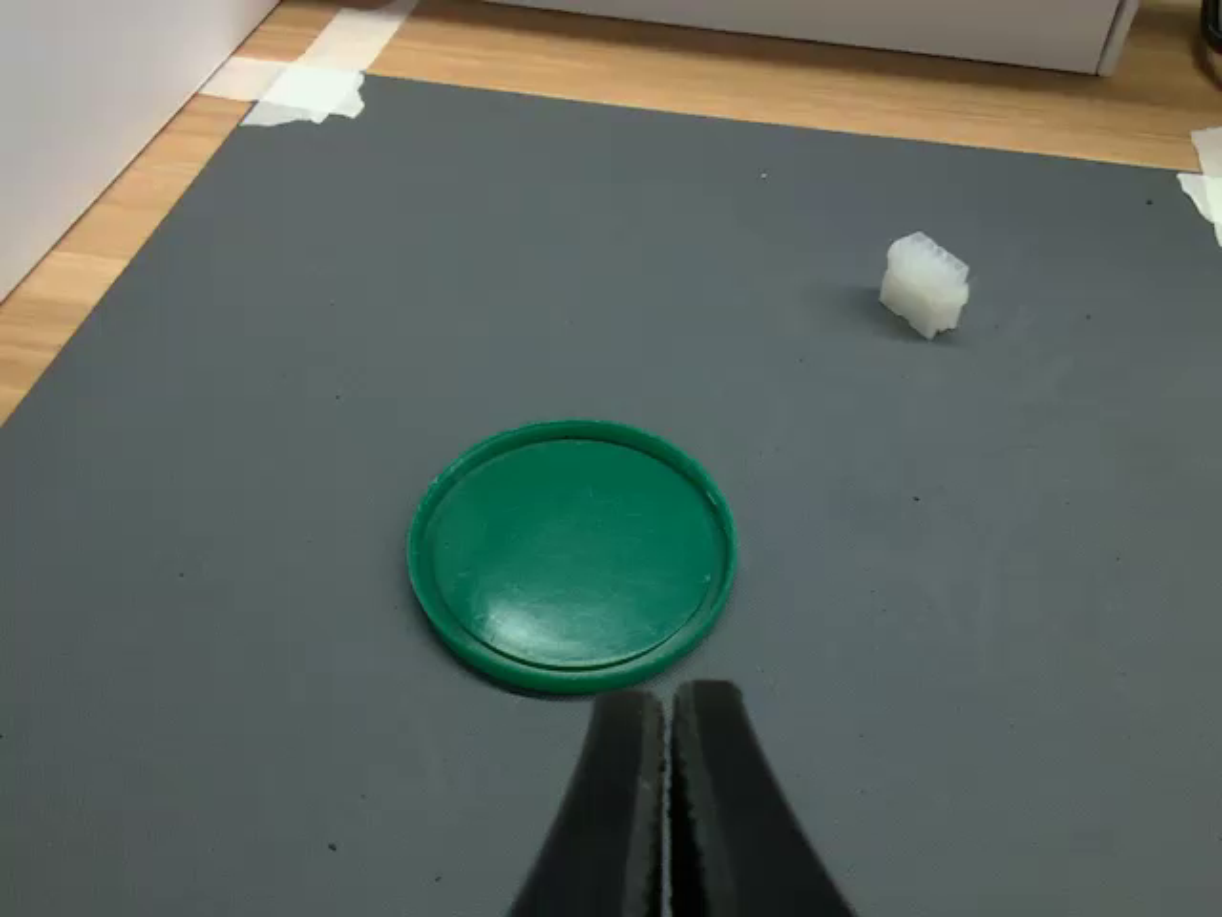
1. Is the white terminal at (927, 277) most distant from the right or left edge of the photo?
left
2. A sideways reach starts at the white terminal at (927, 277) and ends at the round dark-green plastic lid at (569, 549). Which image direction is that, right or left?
left
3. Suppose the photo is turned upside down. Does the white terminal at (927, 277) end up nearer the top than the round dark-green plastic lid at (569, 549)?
no
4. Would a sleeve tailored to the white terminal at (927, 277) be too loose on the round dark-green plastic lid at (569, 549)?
no
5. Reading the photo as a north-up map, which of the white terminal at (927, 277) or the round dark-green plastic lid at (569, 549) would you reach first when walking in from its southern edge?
the round dark-green plastic lid
